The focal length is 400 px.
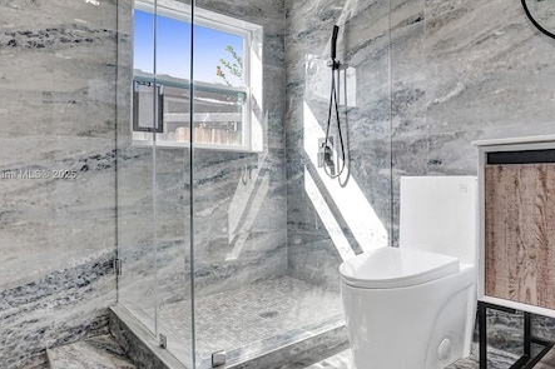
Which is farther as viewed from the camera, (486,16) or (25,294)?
(25,294)

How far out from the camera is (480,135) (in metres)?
1.83

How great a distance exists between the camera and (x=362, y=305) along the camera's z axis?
1.52 meters

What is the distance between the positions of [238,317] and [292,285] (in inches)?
17.9

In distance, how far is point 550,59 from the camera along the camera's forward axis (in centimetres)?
158

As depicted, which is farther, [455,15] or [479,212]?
[455,15]

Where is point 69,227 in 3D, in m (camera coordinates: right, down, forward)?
(-1.14, 0.23, 2.33)

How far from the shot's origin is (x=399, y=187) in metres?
2.23

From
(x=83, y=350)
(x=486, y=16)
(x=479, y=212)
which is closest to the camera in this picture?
(x=479, y=212)

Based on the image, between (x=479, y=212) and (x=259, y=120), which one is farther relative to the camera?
(x=259, y=120)

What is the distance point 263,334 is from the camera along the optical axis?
192 cm

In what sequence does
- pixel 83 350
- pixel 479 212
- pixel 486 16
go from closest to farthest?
1. pixel 479 212
2. pixel 486 16
3. pixel 83 350

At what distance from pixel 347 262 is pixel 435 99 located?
1.01m

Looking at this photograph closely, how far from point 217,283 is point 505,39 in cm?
192

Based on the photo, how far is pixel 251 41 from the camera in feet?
7.88

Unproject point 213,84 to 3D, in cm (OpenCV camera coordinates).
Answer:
(-33, -52, 210)

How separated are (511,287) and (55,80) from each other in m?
2.42

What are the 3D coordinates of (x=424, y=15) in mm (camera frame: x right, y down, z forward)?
(809, -931, 2094)

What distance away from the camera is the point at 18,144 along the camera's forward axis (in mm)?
2172

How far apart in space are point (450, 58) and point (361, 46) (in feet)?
1.85

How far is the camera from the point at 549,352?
1.54 m

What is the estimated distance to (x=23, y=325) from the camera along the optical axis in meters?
2.18

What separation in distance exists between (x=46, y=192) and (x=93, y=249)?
404mm
